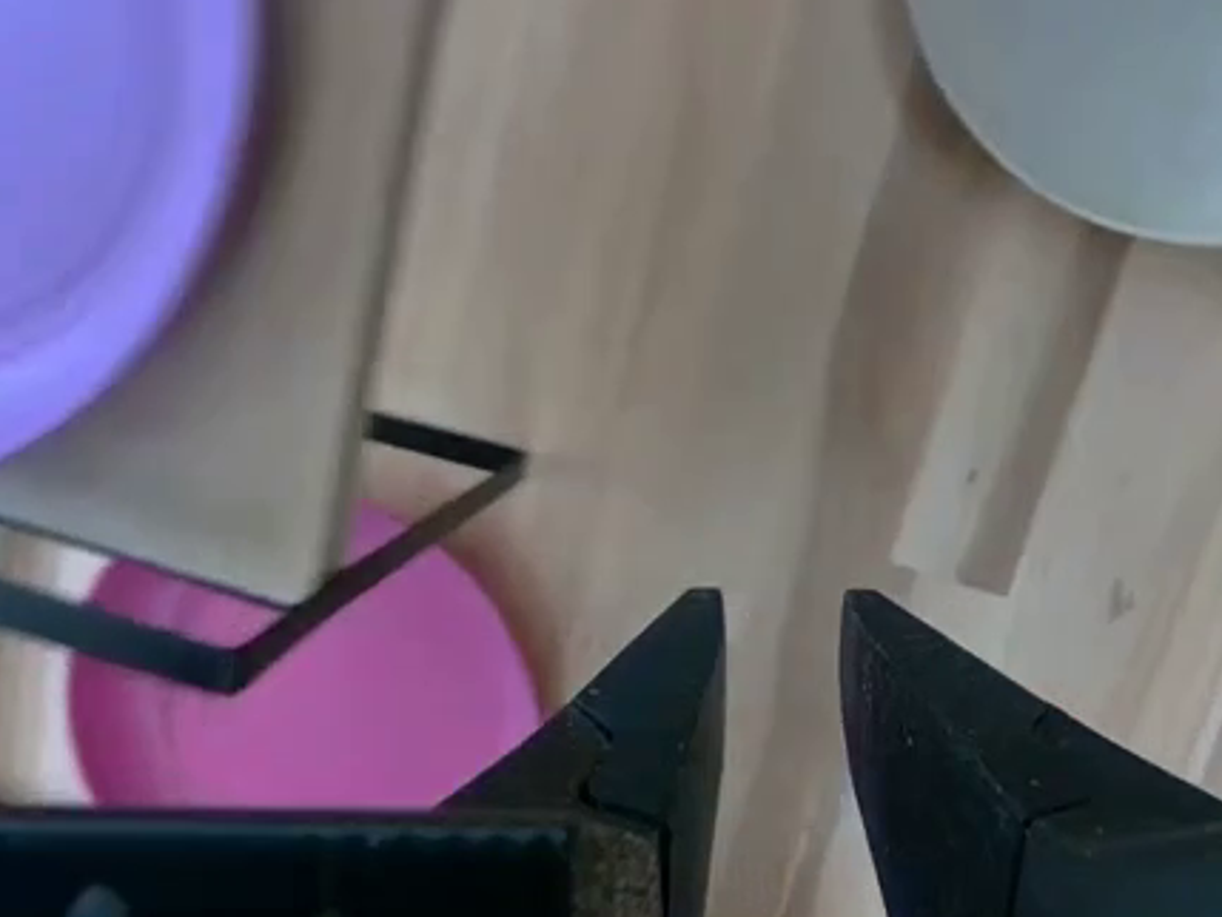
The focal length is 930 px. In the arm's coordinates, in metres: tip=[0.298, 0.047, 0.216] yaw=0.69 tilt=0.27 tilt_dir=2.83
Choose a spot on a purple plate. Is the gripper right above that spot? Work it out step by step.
Purple plate: at (24, 81)
Where the gripper would land: (834, 449)
Offset right in the image ~ -0.168 m
Offset up in the image ~ 0.090 m
Image right, in the arm's axes = (cos(yaw), sin(yaw)) = (cos(0.69), sin(0.69)) = (0.771, 0.637)
Image up, in the arm's axes = (-sin(yaw), cos(yaw)) = (-0.637, 0.771)
Move = offset right * image right + offset up * image up = -0.168 * (0.771, 0.637) + 0.090 * (-0.637, 0.771) = (-0.187, -0.038) m
Target = tip + move = (0.298, 0.047) + (-0.187, -0.038) = (0.111, 0.009) m
Distance to move = sqrt((-0.187)**2 + (-0.038)**2) = 0.191 m
Lined up (within 0.02 m)? 0.191 >= 0.02, so no
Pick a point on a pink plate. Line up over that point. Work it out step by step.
Pink plate: at (397, 704)
Where the gripper would land: (834, 449)
Offset right in the image ~ -0.172 m
Offset up in the image ~ -0.106 m
Image right, in the arm's axes = (cos(yaw), sin(yaw)) = (cos(0.69), sin(0.69)) = (0.771, 0.637)
Image up, in the arm's axes = (-sin(yaw), cos(yaw)) = (-0.637, 0.771)
Move = offset right * image right + offset up * image up = -0.172 * (0.771, 0.637) + (-0.106) * (-0.637, 0.771) = (-0.065, -0.191) m
Target = tip + move = (0.298, 0.047) + (-0.065, -0.191) = (0.233, -0.144) m
Distance to move = sqrt((-0.065)**2 + (-0.191)**2) = 0.202 m
Lined up to begin with (within 0.02 m)? 0.202 >= 0.02, so no
